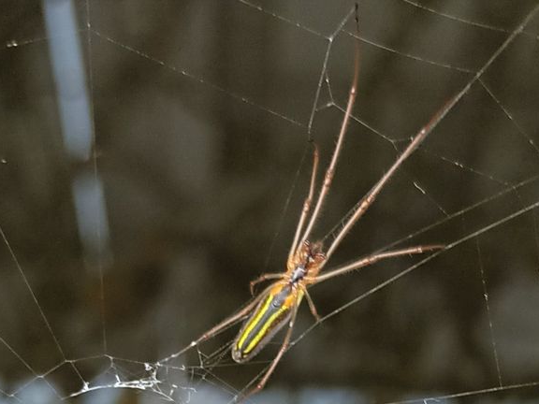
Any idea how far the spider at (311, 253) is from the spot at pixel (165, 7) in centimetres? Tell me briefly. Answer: Somewhere around 2.7 cm.
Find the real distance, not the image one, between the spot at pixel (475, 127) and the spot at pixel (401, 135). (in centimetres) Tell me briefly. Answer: Roughly 0.7 cm.
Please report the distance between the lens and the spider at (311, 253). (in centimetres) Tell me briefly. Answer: Depth: 7.8 cm.
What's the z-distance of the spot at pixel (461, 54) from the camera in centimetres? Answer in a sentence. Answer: I'd say 7.7 cm.
